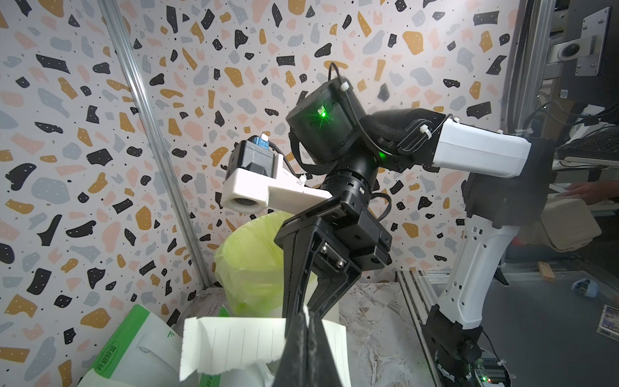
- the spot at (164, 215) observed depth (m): 0.728
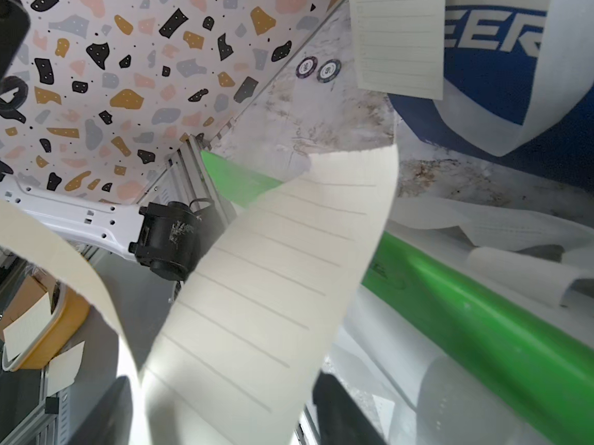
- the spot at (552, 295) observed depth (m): 0.118
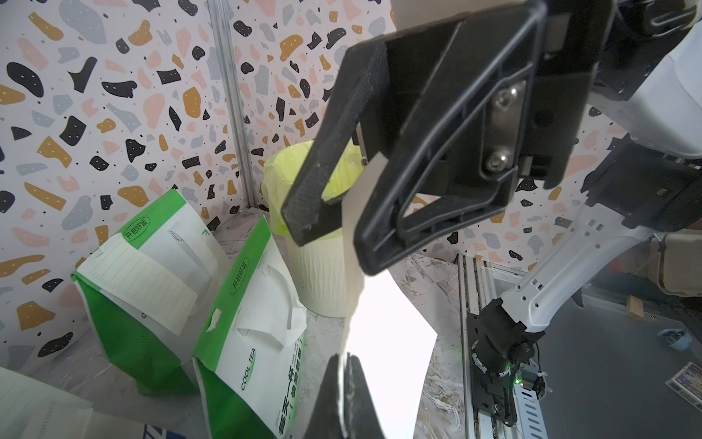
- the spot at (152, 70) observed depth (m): 0.513
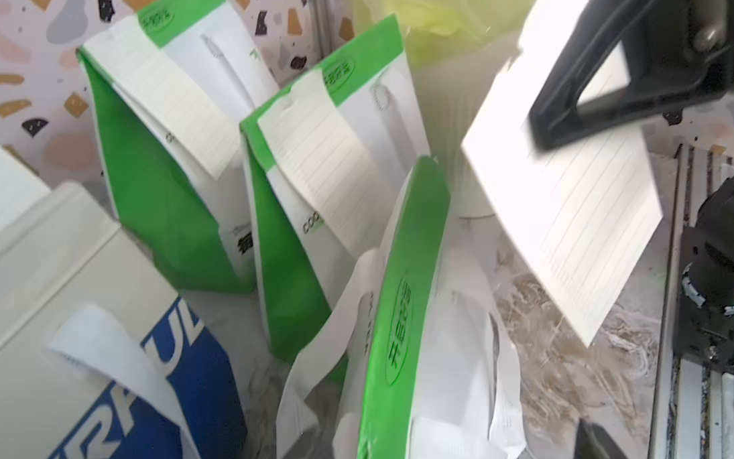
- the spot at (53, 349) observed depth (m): 0.245
